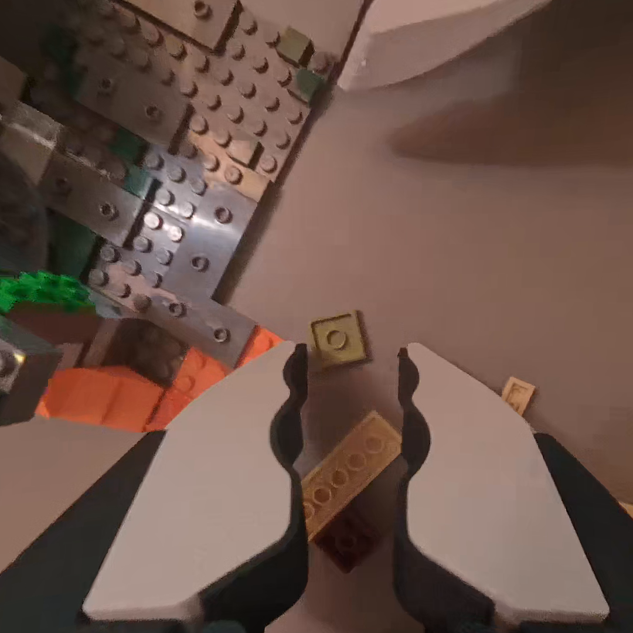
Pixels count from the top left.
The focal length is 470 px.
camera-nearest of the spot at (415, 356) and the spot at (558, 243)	spot at (415, 356)
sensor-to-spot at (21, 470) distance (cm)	16.6
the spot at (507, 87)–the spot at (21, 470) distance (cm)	20.1
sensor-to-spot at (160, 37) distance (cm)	16.1
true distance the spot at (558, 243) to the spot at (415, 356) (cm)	6.4
